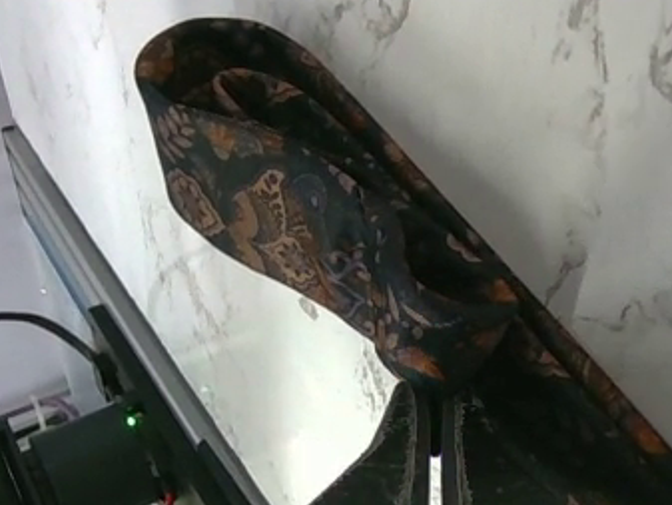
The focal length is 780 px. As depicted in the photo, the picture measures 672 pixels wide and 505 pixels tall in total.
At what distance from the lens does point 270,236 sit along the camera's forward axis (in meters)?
0.162

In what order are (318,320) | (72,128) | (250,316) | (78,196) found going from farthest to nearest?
1. (78,196)
2. (72,128)
3. (250,316)
4. (318,320)

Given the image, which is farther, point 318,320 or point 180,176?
point 318,320

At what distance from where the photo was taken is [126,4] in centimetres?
29.1

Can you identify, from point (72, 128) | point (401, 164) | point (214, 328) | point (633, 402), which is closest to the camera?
point (633, 402)

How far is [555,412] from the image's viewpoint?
129 millimetres

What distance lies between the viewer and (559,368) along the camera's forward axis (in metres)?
0.129

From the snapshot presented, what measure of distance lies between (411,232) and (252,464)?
22.8 centimetres

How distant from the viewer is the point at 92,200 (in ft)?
1.471

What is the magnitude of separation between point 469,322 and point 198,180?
0.073 metres

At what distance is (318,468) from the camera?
26.9cm

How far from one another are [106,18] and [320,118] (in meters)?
0.182

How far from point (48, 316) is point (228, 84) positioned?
0.642 metres

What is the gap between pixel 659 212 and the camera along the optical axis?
0.107 metres

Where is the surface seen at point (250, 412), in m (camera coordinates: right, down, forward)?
(-0.034, 0.064, 0.318)

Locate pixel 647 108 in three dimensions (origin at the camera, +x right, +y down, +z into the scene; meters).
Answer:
(0.043, -0.020, 0.104)

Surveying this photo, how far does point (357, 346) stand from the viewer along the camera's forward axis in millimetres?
210

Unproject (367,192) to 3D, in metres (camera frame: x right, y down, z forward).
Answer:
(0.006, -0.011, 0.141)

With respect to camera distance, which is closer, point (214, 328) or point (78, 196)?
point (214, 328)

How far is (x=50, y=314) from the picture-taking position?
0.745m

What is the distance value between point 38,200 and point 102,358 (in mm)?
153

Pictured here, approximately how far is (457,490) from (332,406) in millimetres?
152

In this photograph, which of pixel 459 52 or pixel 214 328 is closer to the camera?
pixel 459 52
